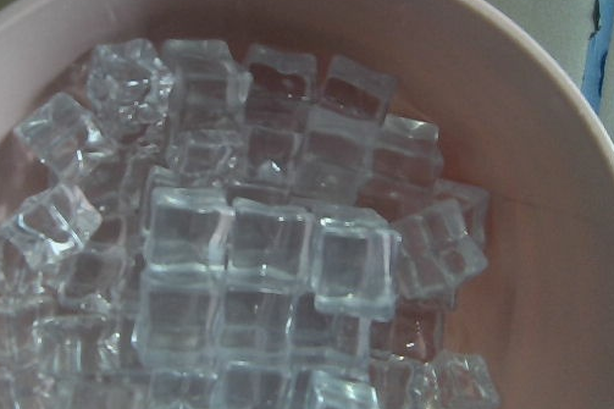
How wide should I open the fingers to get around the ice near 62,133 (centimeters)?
2.0 cm
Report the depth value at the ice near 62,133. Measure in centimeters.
16.5 cm
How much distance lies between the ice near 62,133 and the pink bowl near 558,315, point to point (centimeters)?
15.8 cm
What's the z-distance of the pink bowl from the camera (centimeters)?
17.1 cm
